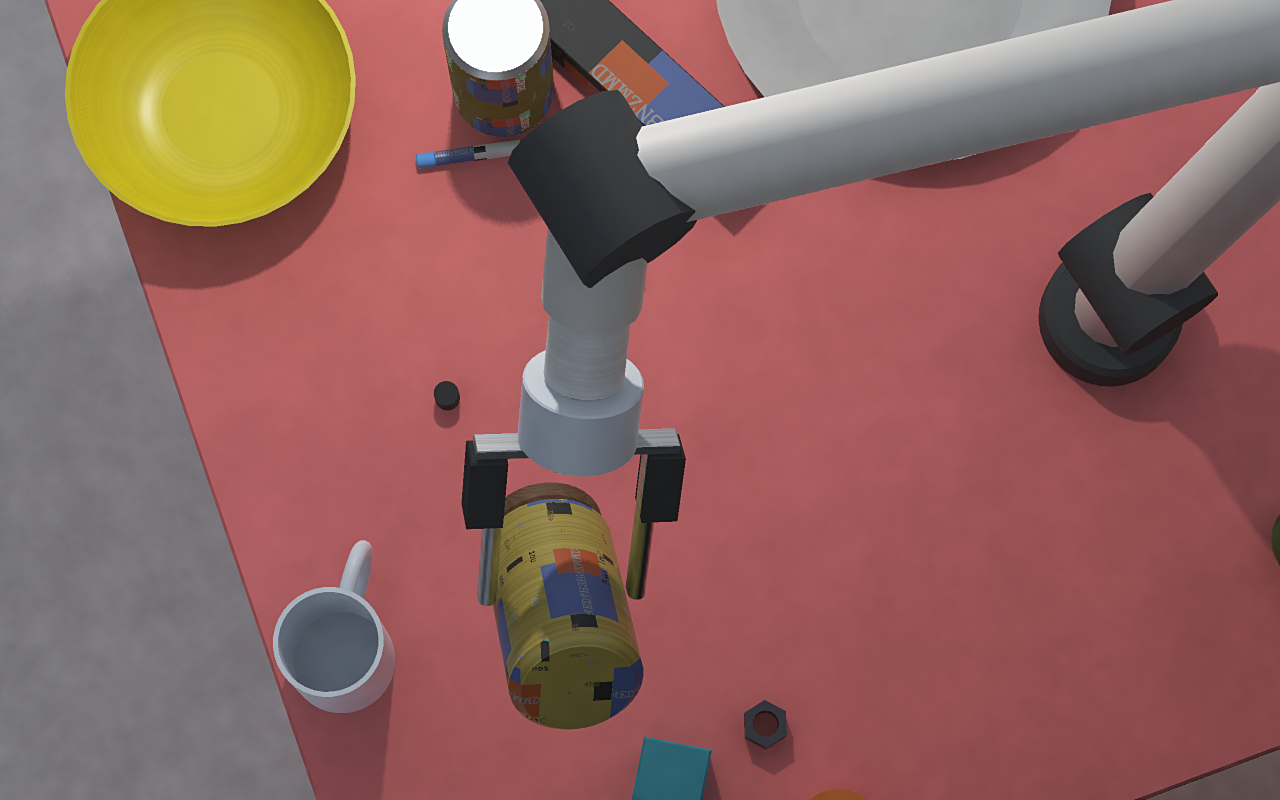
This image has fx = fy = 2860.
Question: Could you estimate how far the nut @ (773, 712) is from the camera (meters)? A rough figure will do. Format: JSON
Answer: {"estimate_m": 1.8}

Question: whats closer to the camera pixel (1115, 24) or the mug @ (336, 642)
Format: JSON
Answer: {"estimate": "pixel (1115, 24)"}

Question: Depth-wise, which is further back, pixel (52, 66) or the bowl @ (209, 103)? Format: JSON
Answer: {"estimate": "pixel (52, 66)"}

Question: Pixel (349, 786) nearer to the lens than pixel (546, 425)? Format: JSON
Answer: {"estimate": false}

